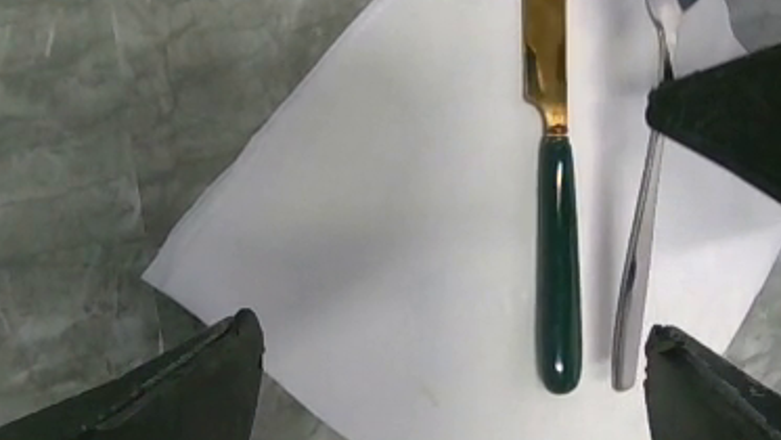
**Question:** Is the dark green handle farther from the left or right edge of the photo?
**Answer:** Left

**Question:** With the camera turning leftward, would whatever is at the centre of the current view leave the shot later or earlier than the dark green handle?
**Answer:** Later

